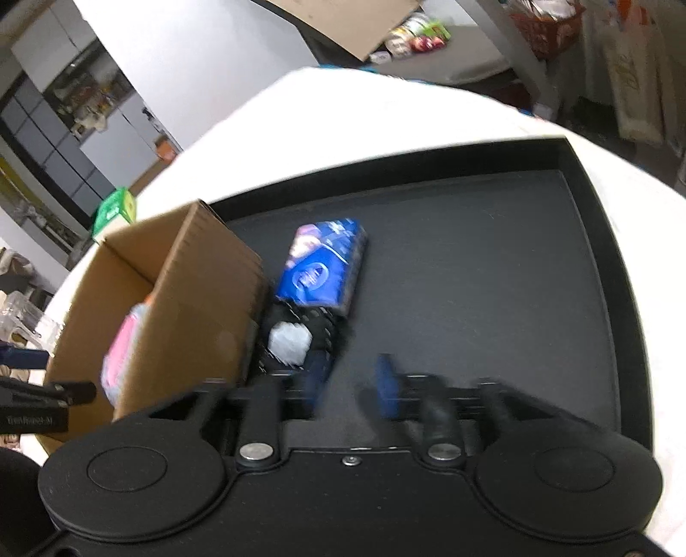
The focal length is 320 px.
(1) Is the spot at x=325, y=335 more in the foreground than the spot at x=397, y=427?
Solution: nope
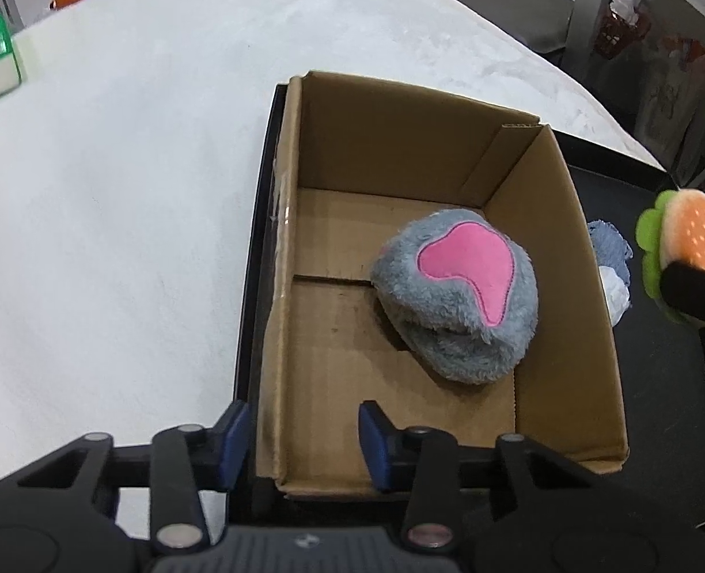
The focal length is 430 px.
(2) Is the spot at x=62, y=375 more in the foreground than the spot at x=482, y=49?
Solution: yep
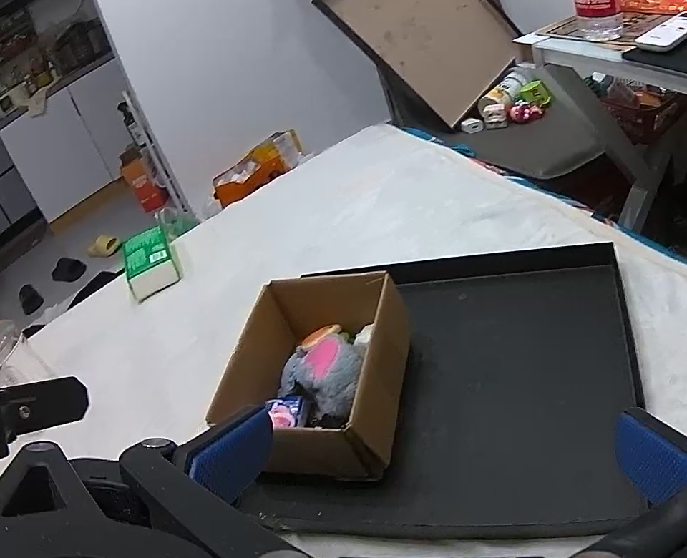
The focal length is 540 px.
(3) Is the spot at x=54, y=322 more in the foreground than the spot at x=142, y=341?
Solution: nope
